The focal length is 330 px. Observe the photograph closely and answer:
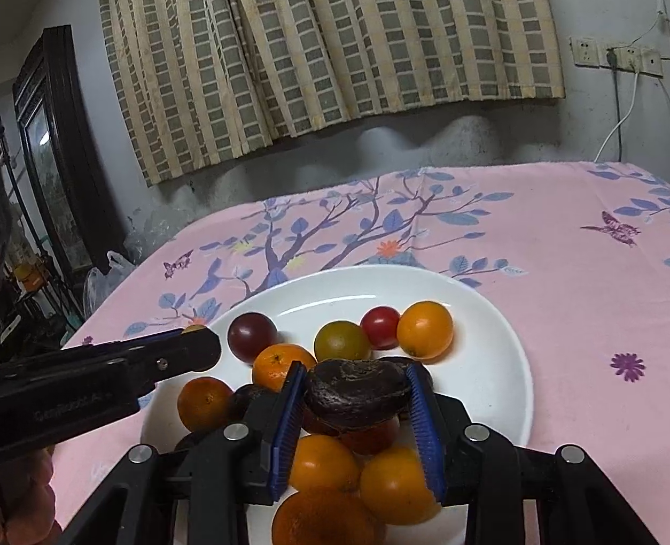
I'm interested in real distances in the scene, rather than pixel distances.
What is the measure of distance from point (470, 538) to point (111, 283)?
4.400ft

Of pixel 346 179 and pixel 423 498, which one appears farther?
pixel 346 179

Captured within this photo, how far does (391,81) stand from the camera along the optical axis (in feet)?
2.365

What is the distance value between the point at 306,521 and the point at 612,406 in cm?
17.8

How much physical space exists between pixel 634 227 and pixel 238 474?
41.2cm

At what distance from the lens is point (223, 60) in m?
0.703

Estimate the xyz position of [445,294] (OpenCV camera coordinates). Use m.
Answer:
(0.080, 0.016, 0.231)

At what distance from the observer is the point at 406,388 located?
104 millimetres

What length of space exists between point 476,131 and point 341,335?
839mm

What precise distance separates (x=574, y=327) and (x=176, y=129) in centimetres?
118.2

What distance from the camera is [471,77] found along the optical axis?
613mm

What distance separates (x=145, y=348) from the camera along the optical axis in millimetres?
120

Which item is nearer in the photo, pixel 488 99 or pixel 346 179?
pixel 488 99

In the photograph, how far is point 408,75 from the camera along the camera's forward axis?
2.328 ft

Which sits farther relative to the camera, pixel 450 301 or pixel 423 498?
pixel 450 301

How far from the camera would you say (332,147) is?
3.129 feet

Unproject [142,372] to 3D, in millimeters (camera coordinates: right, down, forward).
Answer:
(-75, 37, 107)

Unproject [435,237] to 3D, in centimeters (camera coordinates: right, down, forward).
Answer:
(10.7, -3.9, 34.1)

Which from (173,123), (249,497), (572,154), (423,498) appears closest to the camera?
(249,497)

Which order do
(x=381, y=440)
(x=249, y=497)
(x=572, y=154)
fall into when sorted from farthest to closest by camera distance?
(x=572, y=154) > (x=381, y=440) > (x=249, y=497)

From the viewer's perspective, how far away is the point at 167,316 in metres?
0.374

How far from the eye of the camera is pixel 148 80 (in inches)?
33.32

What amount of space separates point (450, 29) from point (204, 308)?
2.767ft
